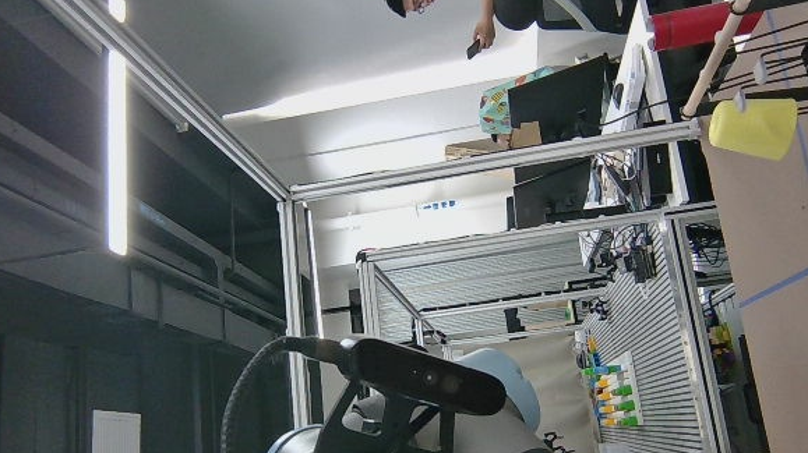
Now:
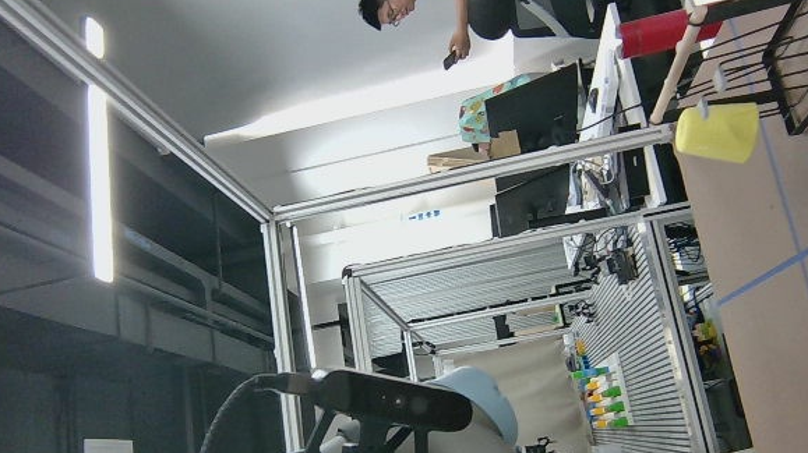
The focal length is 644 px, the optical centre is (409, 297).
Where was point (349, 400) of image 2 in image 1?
moved
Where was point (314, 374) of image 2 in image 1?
moved
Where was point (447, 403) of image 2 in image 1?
moved
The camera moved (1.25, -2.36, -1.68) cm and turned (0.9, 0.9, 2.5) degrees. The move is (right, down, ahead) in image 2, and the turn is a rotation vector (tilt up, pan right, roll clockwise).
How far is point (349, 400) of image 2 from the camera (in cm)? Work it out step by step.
Same point in image 1: it moved, so can't triangulate
Depth by eye ≈ 32.1 cm
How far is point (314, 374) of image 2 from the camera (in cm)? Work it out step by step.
Same point in image 1: it moved, so can't triangulate
Depth by eye ≈ 32.7 cm
